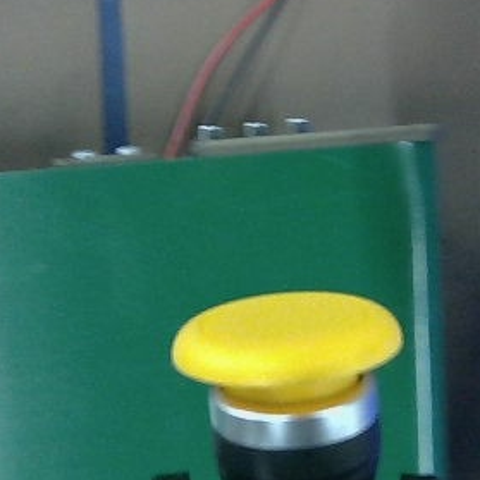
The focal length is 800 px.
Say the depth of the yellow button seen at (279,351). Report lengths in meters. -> Maybe 0.144 meters.
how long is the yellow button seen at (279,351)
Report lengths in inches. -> I'd say 1.7 inches.
